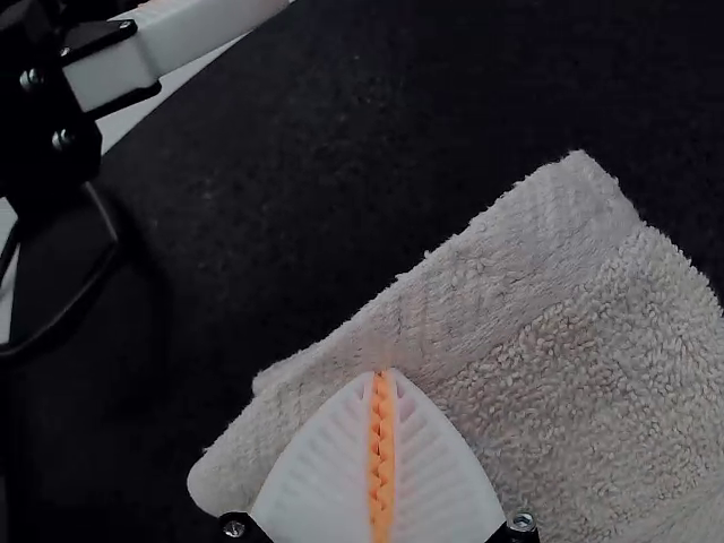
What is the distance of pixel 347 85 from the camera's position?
0.961 ft

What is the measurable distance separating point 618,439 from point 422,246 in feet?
0.38

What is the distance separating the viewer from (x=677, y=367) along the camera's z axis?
124 mm

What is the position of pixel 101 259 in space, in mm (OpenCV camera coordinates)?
(-135, -12, 289)

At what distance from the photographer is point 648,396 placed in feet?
0.41

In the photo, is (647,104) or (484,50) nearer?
(647,104)

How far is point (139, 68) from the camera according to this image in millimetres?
135

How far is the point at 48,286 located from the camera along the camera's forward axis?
1.214ft

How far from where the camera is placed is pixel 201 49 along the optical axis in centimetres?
13.8

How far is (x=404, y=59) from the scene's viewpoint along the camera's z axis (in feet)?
0.92

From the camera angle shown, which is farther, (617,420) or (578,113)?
(578,113)

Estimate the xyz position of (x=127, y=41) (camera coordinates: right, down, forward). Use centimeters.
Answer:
(-5.8, -5.8, 12.9)

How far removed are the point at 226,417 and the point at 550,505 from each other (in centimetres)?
14.6

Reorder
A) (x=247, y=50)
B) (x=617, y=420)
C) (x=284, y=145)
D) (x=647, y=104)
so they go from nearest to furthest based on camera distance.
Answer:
(x=617, y=420) → (x=647, y=104) → (x=284, y=145) → (x=247, y=50)

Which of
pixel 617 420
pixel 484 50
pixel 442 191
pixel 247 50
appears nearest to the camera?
pixel 617 420

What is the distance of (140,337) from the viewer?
28.7 cm

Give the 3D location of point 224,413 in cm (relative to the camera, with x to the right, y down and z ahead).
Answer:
(-5.7, 5.1, 23.6)

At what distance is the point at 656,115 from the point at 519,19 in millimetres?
91

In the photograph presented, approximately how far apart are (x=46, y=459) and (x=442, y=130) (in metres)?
0.27

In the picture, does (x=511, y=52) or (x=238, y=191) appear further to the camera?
(x=238, y=191)

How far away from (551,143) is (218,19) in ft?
0.43

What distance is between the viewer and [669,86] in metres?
0.20

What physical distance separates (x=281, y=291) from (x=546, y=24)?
0.536 ft
